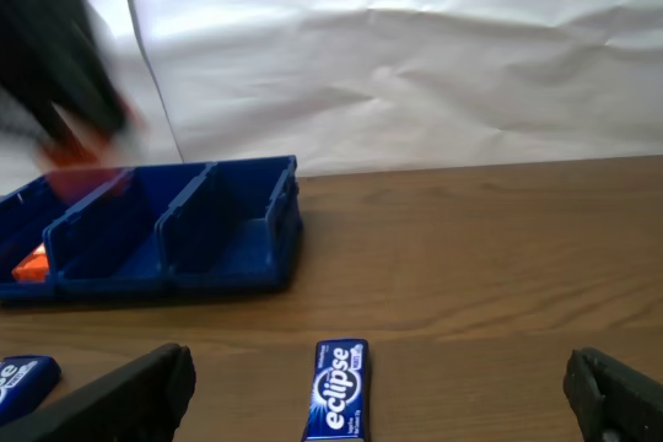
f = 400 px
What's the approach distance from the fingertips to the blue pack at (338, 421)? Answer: 8.2 cm
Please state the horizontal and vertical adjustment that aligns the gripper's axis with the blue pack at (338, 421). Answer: left by 2.9 cm, down by 14.4 cm
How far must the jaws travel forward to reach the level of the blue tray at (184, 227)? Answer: 25.2 cm
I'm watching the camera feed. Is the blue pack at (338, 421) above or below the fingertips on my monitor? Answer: below
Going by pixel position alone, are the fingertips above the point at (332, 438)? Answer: yes
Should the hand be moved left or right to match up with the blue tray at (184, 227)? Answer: left
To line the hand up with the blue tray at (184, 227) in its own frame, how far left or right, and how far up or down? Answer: left by 19.1 cm, down by 10.6 cm
